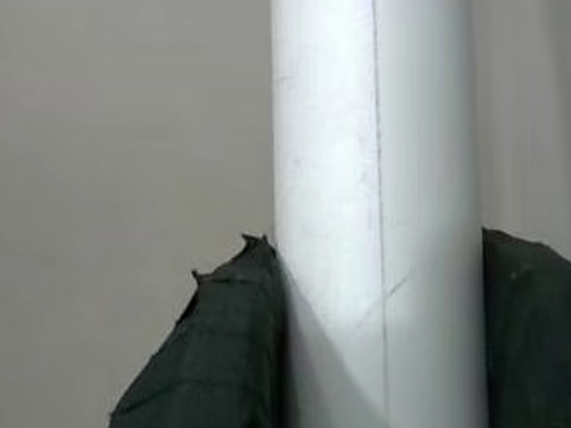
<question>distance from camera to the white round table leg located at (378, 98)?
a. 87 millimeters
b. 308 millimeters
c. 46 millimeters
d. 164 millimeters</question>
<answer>a</answer>
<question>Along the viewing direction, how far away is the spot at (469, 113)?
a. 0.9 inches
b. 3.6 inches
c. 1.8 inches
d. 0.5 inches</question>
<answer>b</answer>
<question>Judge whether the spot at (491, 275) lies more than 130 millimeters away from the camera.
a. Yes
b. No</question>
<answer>b</answer>
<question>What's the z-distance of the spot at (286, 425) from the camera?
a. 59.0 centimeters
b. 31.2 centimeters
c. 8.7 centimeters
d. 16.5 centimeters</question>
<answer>c</answer>
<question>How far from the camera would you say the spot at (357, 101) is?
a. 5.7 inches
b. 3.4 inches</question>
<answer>b</answer>
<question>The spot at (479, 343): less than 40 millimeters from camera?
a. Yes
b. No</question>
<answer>b</answer>
